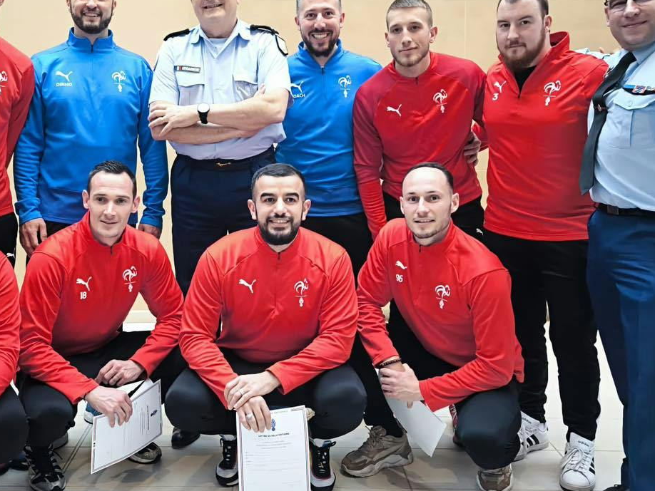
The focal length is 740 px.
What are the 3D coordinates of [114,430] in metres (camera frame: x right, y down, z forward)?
(-0.71, 0.62, 2.46)

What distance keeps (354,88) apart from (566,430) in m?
1.72

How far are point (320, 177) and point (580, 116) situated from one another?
3.45ft

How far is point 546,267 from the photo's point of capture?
2.79 m

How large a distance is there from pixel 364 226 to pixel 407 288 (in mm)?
560

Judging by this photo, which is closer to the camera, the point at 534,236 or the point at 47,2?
the point at 534,236

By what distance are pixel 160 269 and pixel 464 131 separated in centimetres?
134

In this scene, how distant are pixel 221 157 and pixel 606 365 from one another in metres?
2.66

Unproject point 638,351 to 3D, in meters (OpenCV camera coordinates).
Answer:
(0.90, 0.31, 2.26)

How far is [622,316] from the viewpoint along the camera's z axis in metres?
2.32

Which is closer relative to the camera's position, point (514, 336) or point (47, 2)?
point (514, 336)

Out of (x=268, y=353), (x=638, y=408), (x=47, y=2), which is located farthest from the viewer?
(x=47, y=2)

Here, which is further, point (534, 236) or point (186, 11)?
point (186, 11)

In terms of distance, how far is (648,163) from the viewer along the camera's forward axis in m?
2.24

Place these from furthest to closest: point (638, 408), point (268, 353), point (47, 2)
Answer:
point (47, 2)
point (268, 353)
point (638, 408)

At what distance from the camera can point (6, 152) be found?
113 inches

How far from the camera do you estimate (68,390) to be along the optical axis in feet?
8.11

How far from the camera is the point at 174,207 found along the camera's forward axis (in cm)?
306

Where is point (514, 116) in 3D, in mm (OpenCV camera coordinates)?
(672, -470, 2761)

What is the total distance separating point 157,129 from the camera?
9.26 ft

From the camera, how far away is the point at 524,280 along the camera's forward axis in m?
2.86

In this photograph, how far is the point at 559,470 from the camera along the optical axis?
2.93 meters

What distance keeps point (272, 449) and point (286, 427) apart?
0.08m
